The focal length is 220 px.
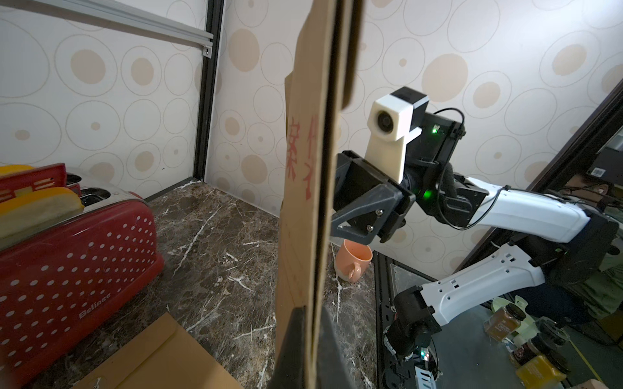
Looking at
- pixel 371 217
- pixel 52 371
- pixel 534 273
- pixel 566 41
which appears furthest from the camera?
pixel 566 41

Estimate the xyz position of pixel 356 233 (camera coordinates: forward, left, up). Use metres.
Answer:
(0.236, -0.051, -0.039)

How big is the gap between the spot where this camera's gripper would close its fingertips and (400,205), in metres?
0.178

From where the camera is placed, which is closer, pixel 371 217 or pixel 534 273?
pixel 371 217

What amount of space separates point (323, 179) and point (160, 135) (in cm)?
74.3

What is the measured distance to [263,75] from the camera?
680 millimetres

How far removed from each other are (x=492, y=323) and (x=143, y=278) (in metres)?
0.911

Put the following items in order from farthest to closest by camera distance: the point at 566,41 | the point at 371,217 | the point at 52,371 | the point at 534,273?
the point at 566,41
the point at 534,273
the point at 52,371
the point at 371,217

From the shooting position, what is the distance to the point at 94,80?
442mm

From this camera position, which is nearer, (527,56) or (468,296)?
(468,296)

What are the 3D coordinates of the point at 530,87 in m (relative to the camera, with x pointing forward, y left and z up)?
(0.528, -0.538, 0.245)

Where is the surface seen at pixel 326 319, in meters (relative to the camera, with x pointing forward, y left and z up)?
(0.083, -0.007, -0.045)

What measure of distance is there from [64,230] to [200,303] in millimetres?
256

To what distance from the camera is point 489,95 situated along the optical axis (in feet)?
1.817

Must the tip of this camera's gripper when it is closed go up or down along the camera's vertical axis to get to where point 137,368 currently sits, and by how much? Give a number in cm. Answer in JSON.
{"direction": "down", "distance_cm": 20.4}

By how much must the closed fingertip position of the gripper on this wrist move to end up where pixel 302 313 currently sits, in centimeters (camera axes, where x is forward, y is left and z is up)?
(-1.4, 0.3, 0.9)

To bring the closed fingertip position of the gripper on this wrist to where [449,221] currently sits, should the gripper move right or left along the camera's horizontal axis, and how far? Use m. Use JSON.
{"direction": "right", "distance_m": 0.208}

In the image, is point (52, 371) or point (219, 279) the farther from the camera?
point (219, 279)

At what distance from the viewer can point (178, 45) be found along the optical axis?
23.09 inches

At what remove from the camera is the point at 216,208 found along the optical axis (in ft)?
2.327

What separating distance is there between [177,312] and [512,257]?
649 mm

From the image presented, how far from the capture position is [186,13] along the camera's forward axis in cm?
57.3

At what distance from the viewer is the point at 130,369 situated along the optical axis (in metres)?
0.335

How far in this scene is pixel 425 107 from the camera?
20.5 cm

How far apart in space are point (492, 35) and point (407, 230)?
532 mm

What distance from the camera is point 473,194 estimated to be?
324 millimetres

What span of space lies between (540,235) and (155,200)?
2.925 feet
